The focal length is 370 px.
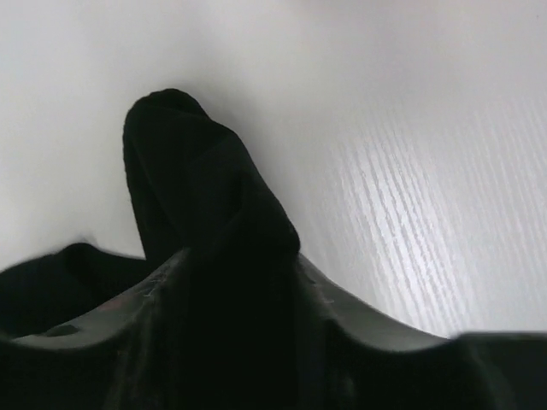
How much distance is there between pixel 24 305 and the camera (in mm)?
204

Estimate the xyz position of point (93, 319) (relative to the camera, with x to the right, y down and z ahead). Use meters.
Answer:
(-0.040, 0.025, 0.079)

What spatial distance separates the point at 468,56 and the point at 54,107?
0.219 meters

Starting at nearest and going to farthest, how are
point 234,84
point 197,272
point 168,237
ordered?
point 197,272, point 168,237, point 234,84

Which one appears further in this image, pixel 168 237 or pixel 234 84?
pixel 234 84

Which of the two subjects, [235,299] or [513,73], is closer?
[235,299]

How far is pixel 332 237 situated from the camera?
0.195 meters

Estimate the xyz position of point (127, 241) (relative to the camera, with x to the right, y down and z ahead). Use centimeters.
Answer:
(-8.2, 2.1, 20.3)

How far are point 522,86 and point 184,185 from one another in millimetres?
166

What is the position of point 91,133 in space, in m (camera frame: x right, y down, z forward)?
(-0.101, -0.040, 0.199)

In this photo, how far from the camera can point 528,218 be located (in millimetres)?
188

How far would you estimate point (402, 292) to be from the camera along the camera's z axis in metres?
0.195

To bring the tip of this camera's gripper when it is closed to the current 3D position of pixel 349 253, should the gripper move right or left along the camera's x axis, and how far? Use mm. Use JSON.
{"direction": "right", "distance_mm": 53}

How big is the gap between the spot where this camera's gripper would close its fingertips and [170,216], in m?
0.034

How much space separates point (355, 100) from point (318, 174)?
0.136 feet

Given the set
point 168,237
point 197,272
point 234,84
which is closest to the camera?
point 197,272

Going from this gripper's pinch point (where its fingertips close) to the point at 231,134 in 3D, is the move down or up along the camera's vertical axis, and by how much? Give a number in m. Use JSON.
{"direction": "up", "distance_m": 0.052}

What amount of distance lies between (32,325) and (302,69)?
208 millimetres

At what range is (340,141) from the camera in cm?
19.1

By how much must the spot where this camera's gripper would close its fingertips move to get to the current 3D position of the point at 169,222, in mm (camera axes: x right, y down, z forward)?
(-32, -14, 13)

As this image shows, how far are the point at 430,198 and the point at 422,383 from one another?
0.505 feet

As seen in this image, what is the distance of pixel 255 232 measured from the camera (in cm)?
13.3

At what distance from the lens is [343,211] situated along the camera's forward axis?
193 mm

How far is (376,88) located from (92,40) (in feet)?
0.503

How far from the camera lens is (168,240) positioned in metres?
0.169

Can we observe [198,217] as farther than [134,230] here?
No

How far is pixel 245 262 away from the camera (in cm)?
13.3
